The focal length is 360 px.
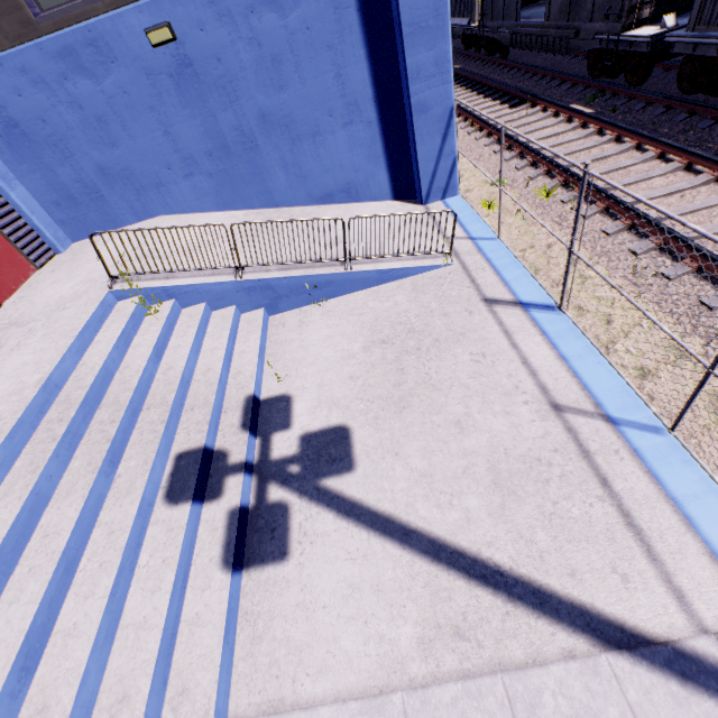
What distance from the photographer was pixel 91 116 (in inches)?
301

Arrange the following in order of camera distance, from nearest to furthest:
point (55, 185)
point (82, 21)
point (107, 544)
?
point (107, 544), point (82, 21), point (55, 185)

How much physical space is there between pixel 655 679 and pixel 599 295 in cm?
480

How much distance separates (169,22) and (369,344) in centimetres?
701

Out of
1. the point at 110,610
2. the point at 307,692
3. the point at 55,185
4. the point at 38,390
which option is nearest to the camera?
the point at 307,692

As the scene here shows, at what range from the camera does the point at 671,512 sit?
11.3 ft

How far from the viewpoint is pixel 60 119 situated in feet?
25.0

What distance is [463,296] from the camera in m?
6.40

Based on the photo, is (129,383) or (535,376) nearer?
(535,376)

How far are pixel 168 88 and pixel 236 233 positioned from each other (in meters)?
3.09

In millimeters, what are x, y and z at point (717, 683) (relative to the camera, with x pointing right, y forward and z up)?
(2580, 2584, -2338)

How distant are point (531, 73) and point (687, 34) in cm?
805

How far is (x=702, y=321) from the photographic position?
15.9 ft

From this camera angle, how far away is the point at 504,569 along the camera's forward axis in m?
3.46

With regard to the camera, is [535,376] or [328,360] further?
[328,360]

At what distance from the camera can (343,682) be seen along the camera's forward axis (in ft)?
10.4

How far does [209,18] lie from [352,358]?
280 inches

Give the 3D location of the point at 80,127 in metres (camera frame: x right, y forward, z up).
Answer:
(-6.03, 7.77, 5.01)

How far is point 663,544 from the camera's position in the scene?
3.29 meters

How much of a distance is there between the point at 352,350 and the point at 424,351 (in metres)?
1.23

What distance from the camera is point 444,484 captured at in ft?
13.7

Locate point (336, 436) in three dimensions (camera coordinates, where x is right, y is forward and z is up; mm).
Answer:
(-320, 4988, -1083)

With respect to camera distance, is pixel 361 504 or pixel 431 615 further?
pixel 361 504
